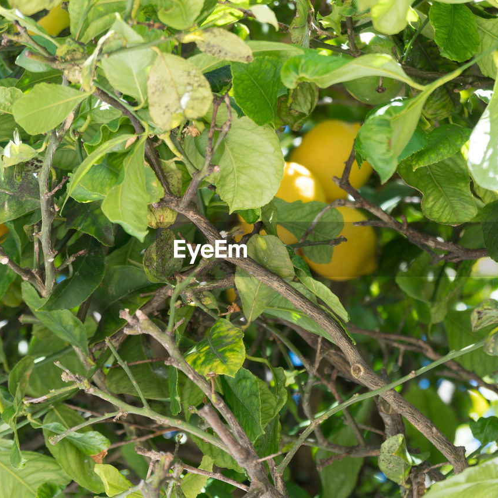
<question>Report the depth value at the ripe yellow fruit @ (292, 194).</question>
<answer>~76.6cm</answer>
